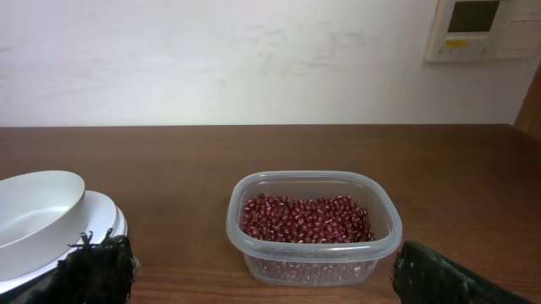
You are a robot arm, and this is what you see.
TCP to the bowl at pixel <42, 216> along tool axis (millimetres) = 172
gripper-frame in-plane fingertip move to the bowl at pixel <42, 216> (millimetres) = 253 to the left, 121 down
